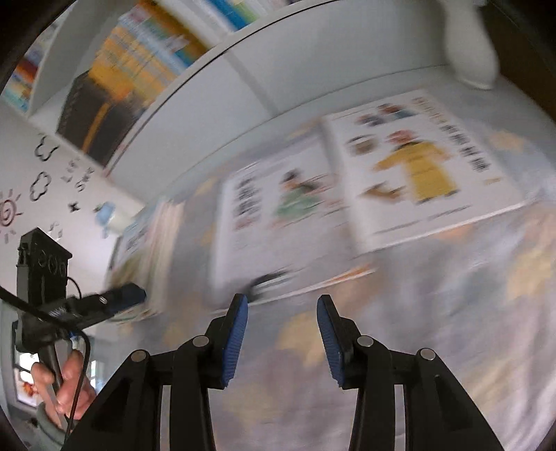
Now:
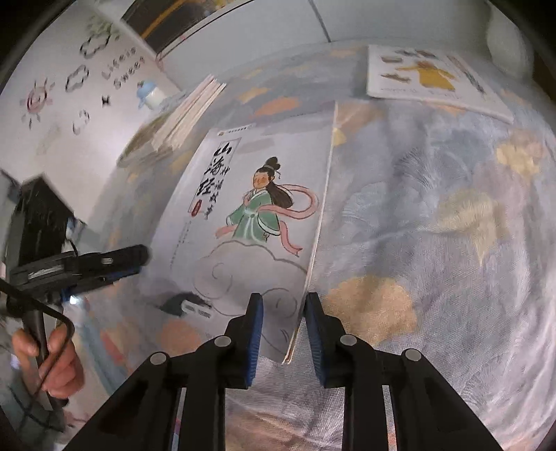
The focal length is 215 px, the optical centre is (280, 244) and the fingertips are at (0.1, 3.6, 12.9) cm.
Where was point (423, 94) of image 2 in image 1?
[424, 225]
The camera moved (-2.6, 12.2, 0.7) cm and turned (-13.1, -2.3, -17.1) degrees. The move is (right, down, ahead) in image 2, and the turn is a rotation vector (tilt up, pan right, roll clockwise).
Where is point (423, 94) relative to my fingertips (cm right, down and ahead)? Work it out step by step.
In image 1: (424, 225)
Lens distortion: too large to triangulate
Depth ≈ 13.5 cm
Right of the camera ≈ 13.9 cm
Down from the camera ≈ -14.6 cm
Offset = (right, down, depth) - fingertips = (13.9, -14.6, 13.5) - (0.1, 3.6, 12.9) = (13.8, -18.2, 0.6) cm
Between the fingers? no
